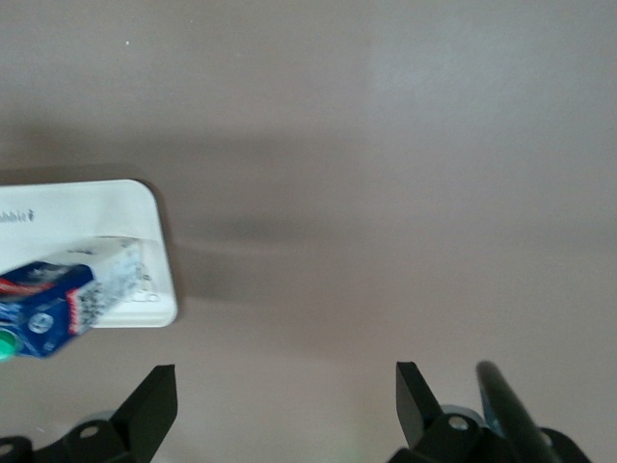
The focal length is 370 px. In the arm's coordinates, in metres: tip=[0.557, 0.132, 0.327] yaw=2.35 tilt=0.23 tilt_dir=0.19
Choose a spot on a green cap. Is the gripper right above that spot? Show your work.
Green cap: pixel (10, 341)
Where the gripper would land: (333, 201)
Gap right in the image ≈ -0.275 m
Gap up in the image ≈ -0.082 m
Image right, in the arm's axes = (cos(yaw), sin(yaw)) = (cos(2.35), sin(2.35)) = (-0.703, 0.711)
Image up, in the arm's axes = (-sin(yaw), cos(yaw)) = (-0.711, -0.703)
Move = gap right * image right + gap up * image up = -0.275 * (-0.703, 0.711) + (-0.082) * (-0.711, -0.703) = (0.252, -0.138) m
Target = tip + move = (0.557, 0.132) + (0.252, -0.138) = (0.809, -0.006) m
Distance to move = sqrt(0.252^2 + (-0.138)^2) = 0.287 m
Lined up (within 0.02 m)? 0.287 >= 0.02, so no
